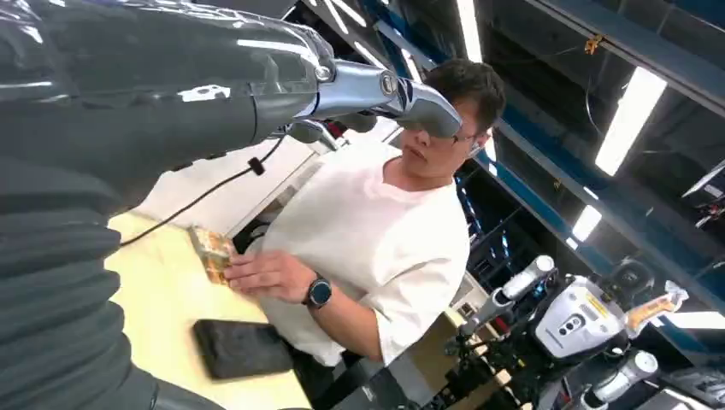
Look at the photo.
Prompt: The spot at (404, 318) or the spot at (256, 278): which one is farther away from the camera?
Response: the spot at (404, 318)

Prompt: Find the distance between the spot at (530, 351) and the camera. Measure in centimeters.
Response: 182 centimeters

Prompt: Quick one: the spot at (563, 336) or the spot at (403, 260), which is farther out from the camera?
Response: the spot at (563, 336)

